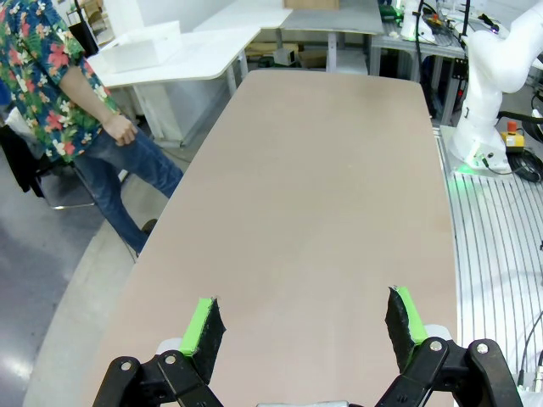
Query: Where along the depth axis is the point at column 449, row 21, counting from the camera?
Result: Its depth is about 1.792 m.
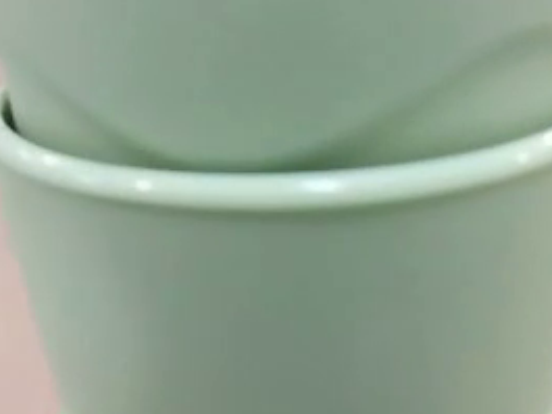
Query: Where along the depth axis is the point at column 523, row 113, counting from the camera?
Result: Its depth is about 0.067 m.
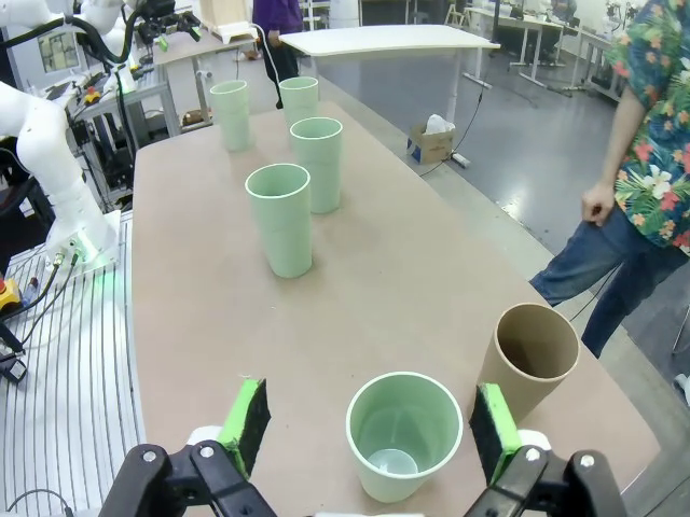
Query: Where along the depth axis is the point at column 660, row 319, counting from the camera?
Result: Its depth is about 1.556 m.
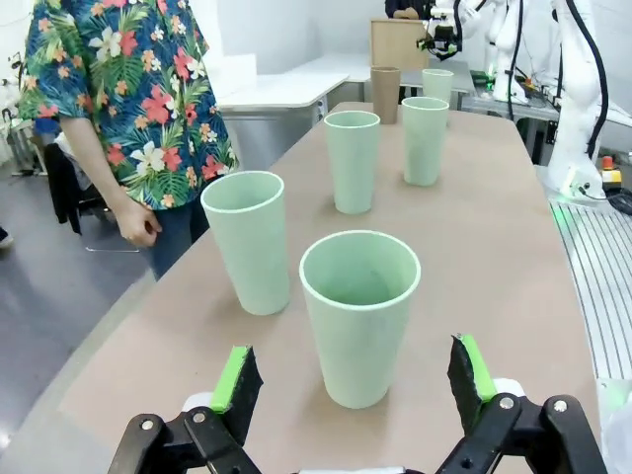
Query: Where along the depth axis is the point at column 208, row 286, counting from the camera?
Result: Its depth is about 0.486 m.
